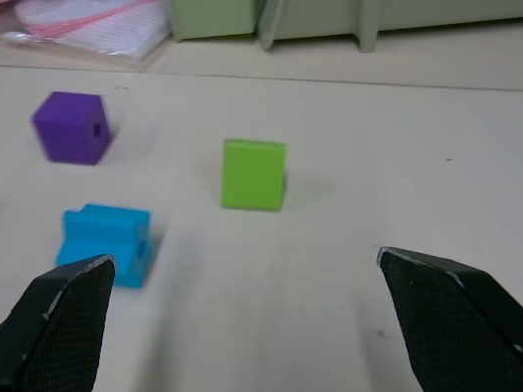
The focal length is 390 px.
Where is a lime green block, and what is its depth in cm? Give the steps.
Location: (253, 164)
Opposite edges: (251, 207), (255, 141)
Size in the image = √((255 − 251)² + (207 − 141)²) = 66 px
Physical size ≈ 3.1 cm
Distance = focal length × physical size / size in the image = 390 × 3.1 / 66 = 18.3 cm
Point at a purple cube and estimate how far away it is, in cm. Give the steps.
Location: (69, 121)
Opposite edges: (34, 124), (109, 131)
Size in the image = √((109 − 34)² + (131 − 124)²) = 75 px
Physical size ≈ 4.0 cm
Distance = focal length × physical size / size in the image = 390 × 4.0 / 75 = 20.8 cm
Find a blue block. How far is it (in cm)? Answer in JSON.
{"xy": [96, 230], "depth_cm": 14.9}
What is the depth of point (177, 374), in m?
0.14
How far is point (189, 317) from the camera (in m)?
0.15
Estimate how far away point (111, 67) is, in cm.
30.3
